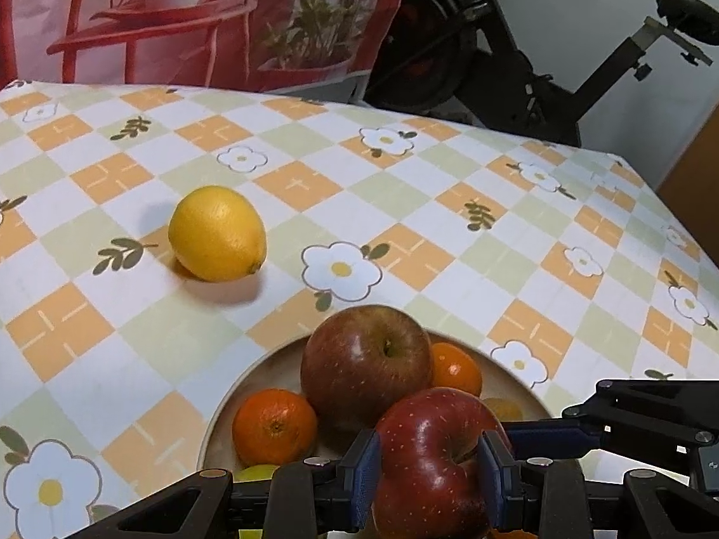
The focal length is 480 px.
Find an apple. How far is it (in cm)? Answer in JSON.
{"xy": [364, 368], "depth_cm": 20.8}
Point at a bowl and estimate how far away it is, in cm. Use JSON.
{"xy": [218, 428], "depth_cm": 19.7}
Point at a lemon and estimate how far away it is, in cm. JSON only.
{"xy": [216, 233], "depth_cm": 24.7}
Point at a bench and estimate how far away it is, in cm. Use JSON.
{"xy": [501, 257], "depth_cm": 39.3}
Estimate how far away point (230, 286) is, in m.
0.281
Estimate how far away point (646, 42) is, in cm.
95.1
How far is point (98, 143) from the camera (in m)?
0.322
